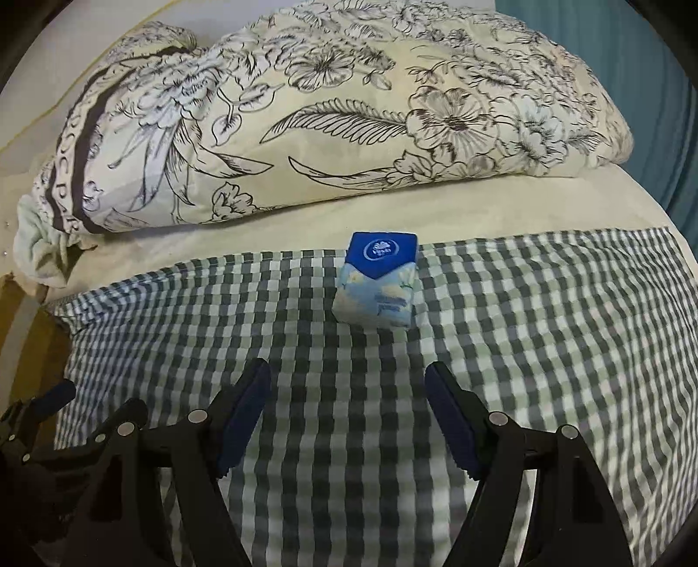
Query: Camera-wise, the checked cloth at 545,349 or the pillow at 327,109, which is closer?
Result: The checked cloth.
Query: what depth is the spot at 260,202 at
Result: 9.9 in.
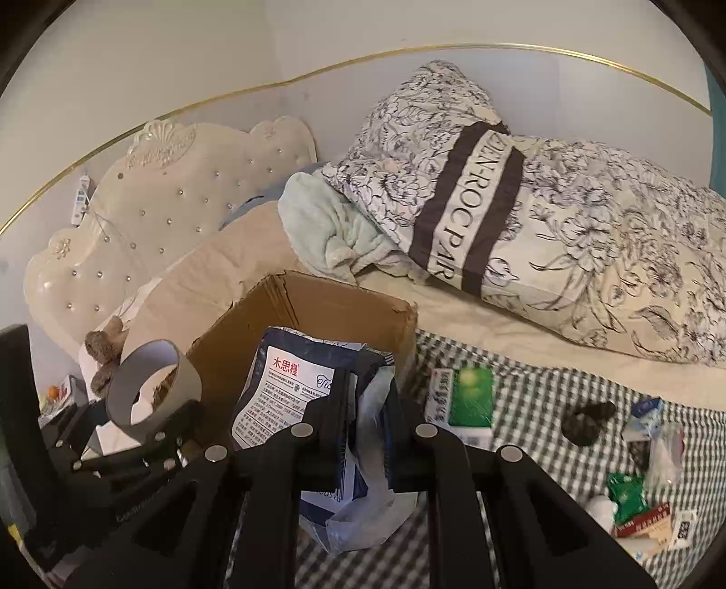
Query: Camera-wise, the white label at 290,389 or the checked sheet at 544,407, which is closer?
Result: The white label.
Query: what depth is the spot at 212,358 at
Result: 12.9 in.
